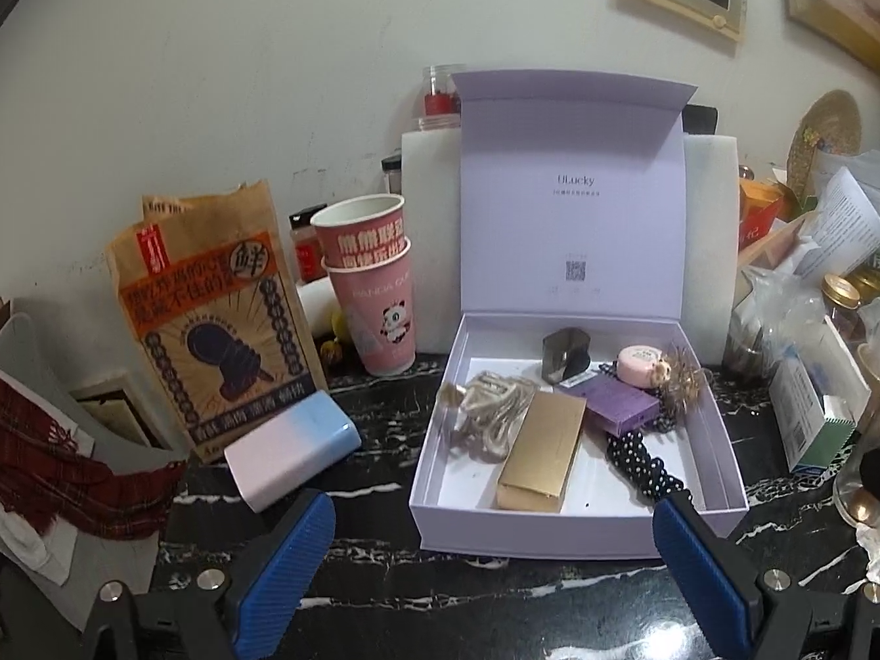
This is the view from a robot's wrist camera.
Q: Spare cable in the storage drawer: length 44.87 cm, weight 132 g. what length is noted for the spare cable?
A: 44.87 cm
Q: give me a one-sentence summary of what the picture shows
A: A gripper's two blue-padded fingers reach over a black marble-patterned surface with an open gift box of small items, stacked paper cups, a brown paper bag and assorted clutter around them.
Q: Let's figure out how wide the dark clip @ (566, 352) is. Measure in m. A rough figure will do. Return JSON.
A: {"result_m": 0.05}
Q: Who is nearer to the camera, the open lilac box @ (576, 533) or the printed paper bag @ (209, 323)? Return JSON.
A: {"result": "open lilac box"}
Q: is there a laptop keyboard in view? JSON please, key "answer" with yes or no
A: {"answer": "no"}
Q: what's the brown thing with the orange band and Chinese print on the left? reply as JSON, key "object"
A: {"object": "paper bag"}
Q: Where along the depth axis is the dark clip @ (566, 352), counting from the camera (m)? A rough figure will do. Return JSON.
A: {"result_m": 0.37}
